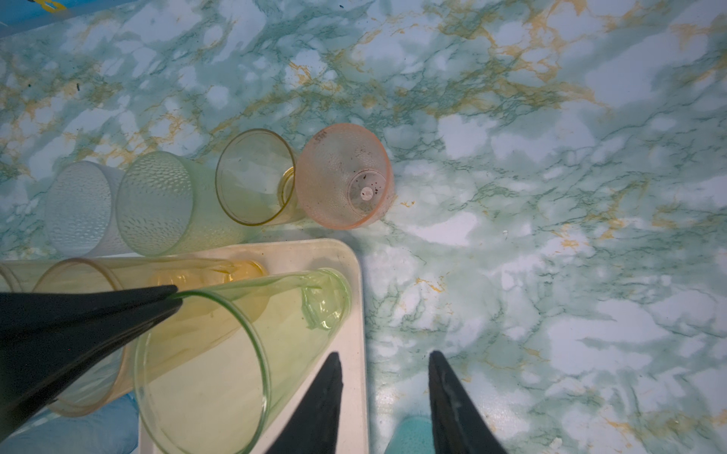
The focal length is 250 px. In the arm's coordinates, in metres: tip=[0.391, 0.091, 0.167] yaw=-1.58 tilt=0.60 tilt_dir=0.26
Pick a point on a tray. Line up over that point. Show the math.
Tray: pixel (309, 254)
Going straight down, the gripper lands at: (407, 296)
Offset right in the image ≈ -0.104 m
Offset up in the image ≈ 0.038 m
Image right, in the arm's axes = (cos(yaw), sin(yaw)) = (cos(-1.58), sin(-1.58)) = (-0.009, -1.000)
Image up, in the arm's axes = (-sin(yaw), cos(yaw)) = (1.000, -0.009)
Move = offset right * image right + offset up * image up = -0.104 * (-0.009, -1.000) + 0.038 * (1.000, -0.009) = (0.039, 0.104) m
Target = tip + move = (0.391, 0.091) + (0.039, 0.104) = (0.430, 0.195) m
Length of the move = sqrt(0.039^2 + 0.104^2) = 0.111 m
Lined up to begin with (within 0.02 m)? 0.111 >= 0.02, so no
